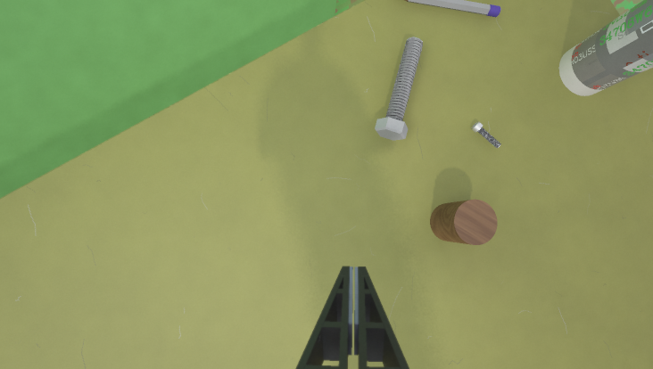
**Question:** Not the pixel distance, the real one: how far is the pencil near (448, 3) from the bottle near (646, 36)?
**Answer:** 15.6 cm

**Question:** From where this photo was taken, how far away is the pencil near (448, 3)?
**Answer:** 29.2 cm

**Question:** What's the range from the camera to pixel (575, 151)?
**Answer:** 28.8 cm

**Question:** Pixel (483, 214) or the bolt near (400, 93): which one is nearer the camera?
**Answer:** pixel (483, 214)

